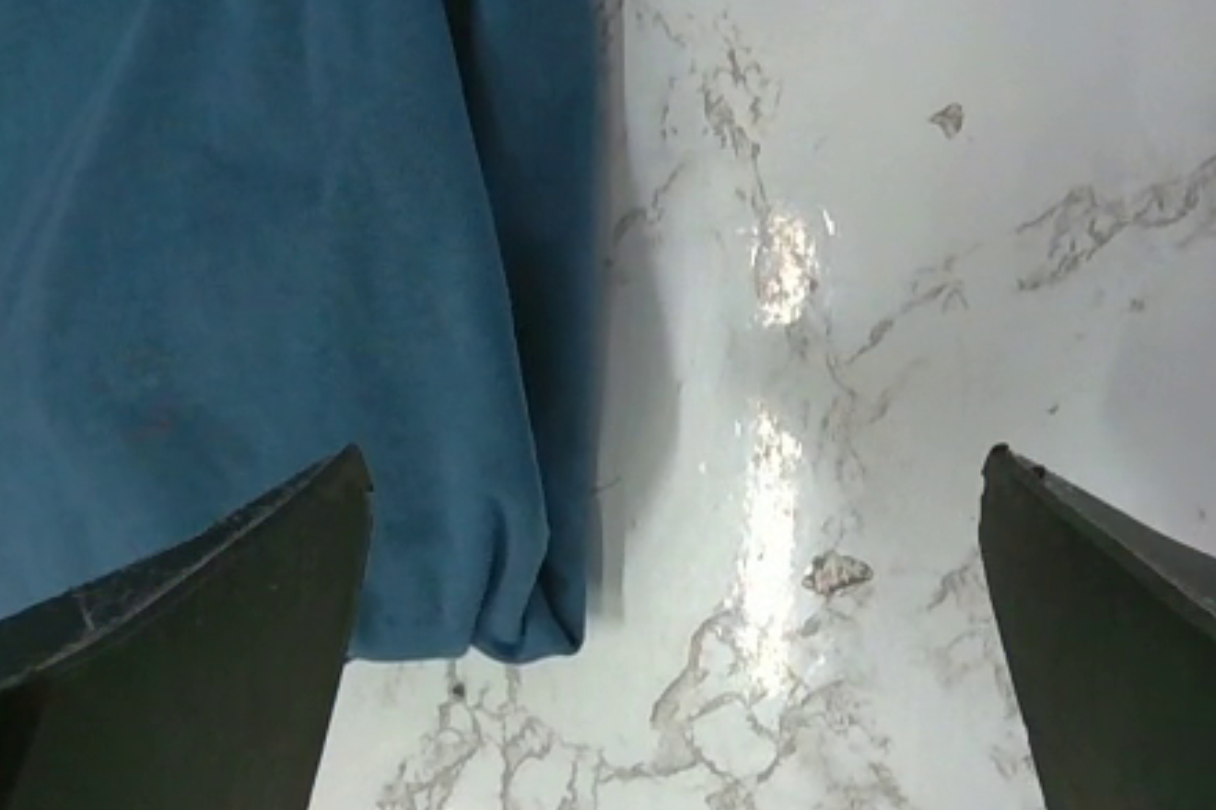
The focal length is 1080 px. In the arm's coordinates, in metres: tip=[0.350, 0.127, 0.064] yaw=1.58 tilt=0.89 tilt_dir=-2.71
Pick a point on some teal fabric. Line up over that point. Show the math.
Teal fabric: pixel (203, 123)
Spot straight below the gripper: (803, 427)
Error right in the picture ~ -0.106 m
Error up in the picture ~ 0.057 m
Picture right, in the arm's axes = (cos(yaw), sin(yaw)) = (cos(1.58), sin(1.58)) = (-0.009, 1.000)
Picture up, in the arm's axes = (-sin(yaw), cos(yaw)) = (-1.000, -0.009)
Move = error right * picture right + error up * picture up = -0.106 * (-0.009, 1.000) + 0.057 * (-1.000, -0.009) = (-0.056, -0.107) m
Goal = tip + move = (0.350, 0.127) + (-0.056, -0.107) = (0.294, 0.020) m
Length of the move = sqrt((-0.056)**2 + (-0.107)**2) = 0.121 m
Lined up before the move (within 0.02 m)? 0.121 >= 0.02, so no
